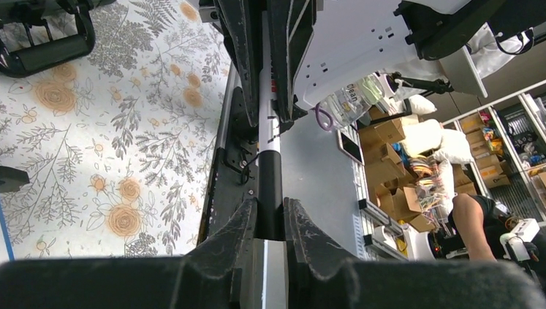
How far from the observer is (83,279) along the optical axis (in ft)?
0.11

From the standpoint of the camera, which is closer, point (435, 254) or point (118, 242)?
point (118, 242)

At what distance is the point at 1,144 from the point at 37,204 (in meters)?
0.07

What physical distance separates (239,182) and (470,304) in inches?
21.46

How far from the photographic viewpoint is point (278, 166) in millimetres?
145

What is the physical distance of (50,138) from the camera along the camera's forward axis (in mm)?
361

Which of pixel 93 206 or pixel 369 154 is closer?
pixel 93 206

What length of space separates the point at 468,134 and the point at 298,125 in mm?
4029

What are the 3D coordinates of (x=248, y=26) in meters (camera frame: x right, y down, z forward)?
(-0.012, -0.061, 0.152)

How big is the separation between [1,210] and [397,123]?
2466 mm

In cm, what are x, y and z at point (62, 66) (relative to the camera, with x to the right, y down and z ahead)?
(-26.9, -11.2, 40.7)

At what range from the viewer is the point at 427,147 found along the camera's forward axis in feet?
12.09

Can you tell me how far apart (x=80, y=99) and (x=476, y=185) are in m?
4.26

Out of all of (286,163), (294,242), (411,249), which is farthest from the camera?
(411,249)

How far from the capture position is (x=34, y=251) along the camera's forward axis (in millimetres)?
307

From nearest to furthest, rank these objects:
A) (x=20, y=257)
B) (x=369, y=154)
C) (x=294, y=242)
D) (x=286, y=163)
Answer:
(x=294, y=242), (x=20, y=257), (x=286, y=163), (x=369, y=154)

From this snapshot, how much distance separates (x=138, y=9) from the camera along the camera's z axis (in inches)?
21.84

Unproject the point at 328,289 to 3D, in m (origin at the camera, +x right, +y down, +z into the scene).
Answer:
(0.006, 0.014, 0.032)

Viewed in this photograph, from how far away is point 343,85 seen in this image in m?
0.51

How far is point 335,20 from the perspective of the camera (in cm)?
50.3

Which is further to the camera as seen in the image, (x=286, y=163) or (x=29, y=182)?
(x=286, y=163)

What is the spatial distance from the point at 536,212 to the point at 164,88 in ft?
14.04

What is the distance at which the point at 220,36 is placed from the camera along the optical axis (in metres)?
0.71
